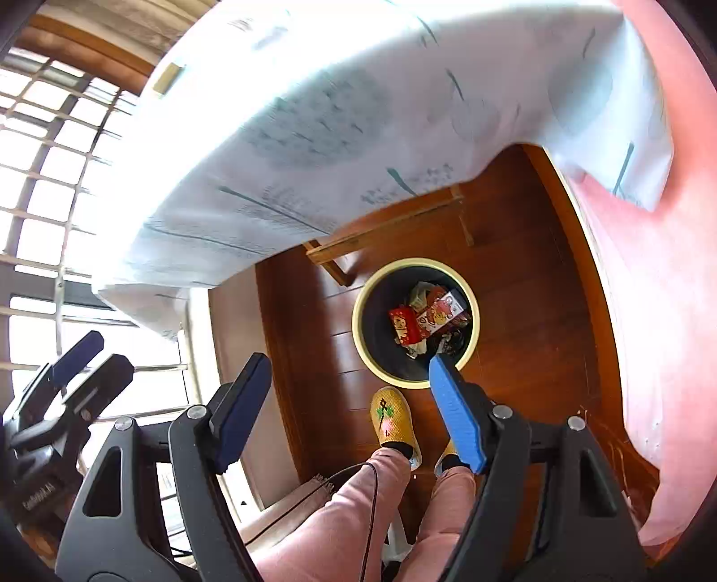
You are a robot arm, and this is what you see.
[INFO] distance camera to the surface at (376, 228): 675 millimetres
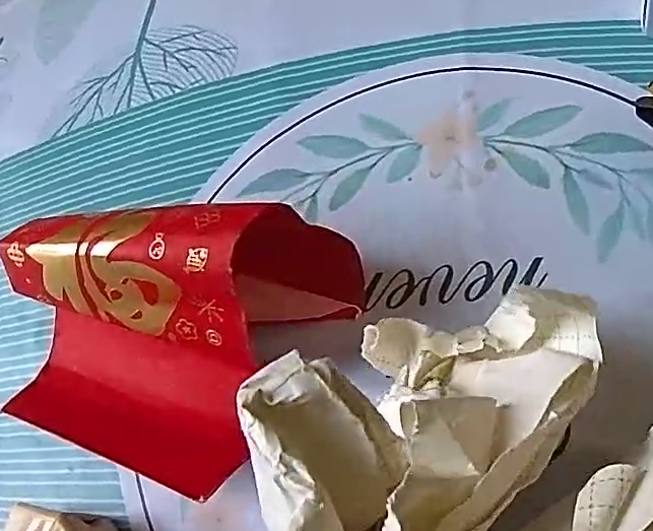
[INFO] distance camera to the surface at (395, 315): 186 millimetres
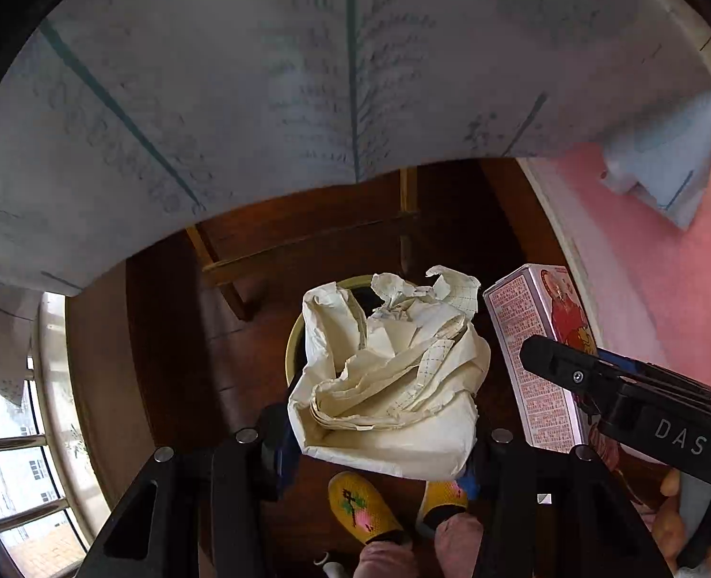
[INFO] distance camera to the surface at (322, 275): 727 millimetres
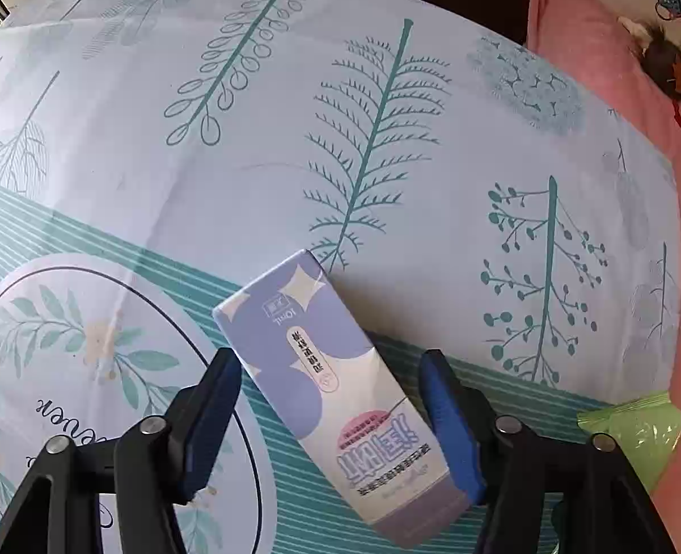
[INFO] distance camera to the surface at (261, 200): 153 millimetres
